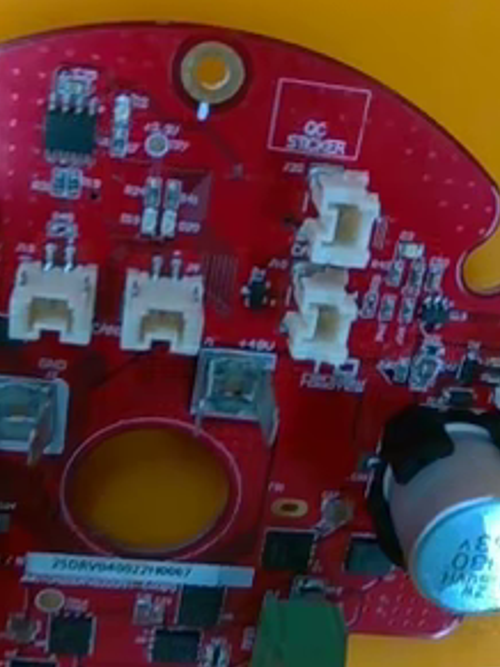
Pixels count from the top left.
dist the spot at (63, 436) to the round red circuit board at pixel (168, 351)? about 1.6 centimeters
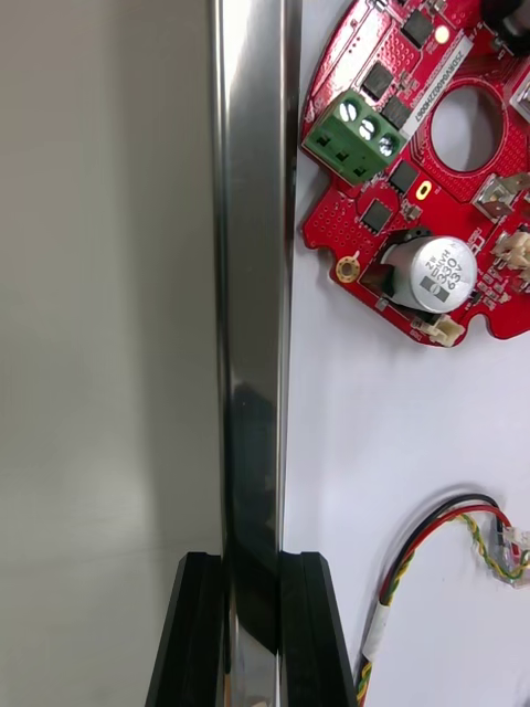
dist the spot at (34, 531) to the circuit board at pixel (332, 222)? about 11.1 centimeters
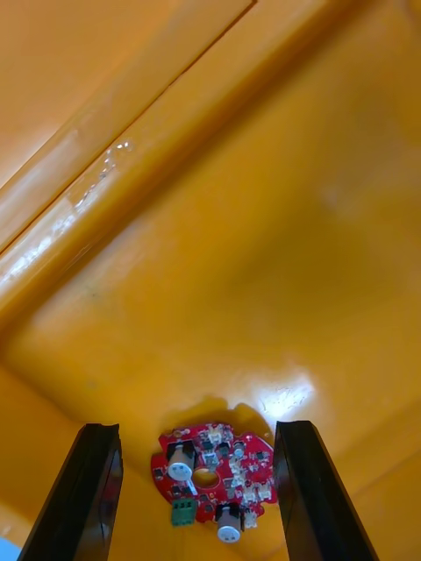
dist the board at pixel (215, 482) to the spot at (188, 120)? about 23.5 centimeters
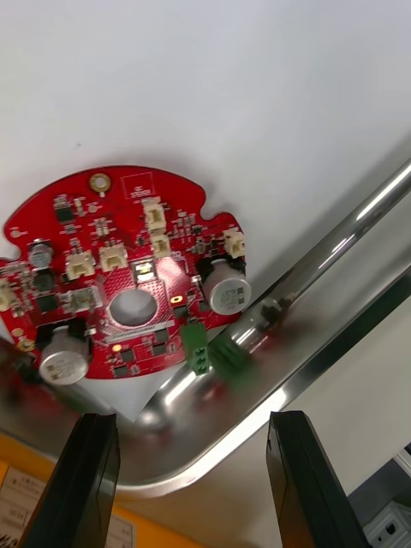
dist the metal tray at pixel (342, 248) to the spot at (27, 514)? about 16.8 centimeters
